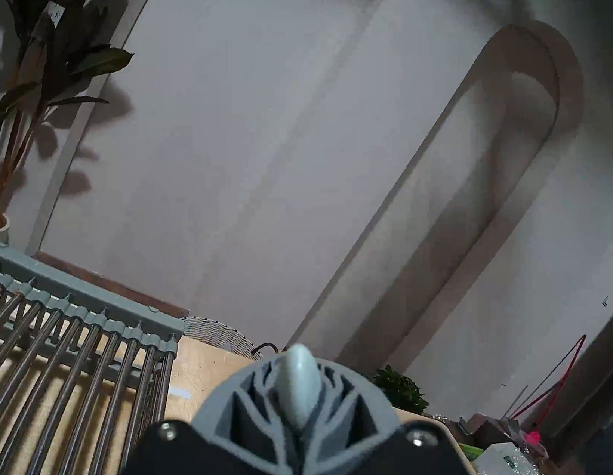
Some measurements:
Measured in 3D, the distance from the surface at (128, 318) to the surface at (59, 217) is 5.2ft.
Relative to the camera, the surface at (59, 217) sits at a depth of 5.2ft.
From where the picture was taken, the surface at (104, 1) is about 3.8ft away.
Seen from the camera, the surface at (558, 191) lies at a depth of 6.3ft.
